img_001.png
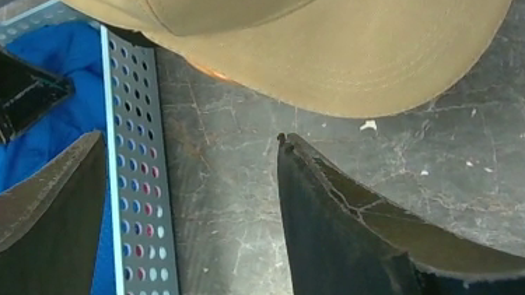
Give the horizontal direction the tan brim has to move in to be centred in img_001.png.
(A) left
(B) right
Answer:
A
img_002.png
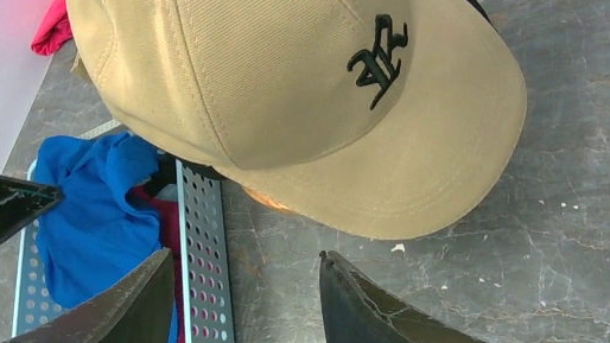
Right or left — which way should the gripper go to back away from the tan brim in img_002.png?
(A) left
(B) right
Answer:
A
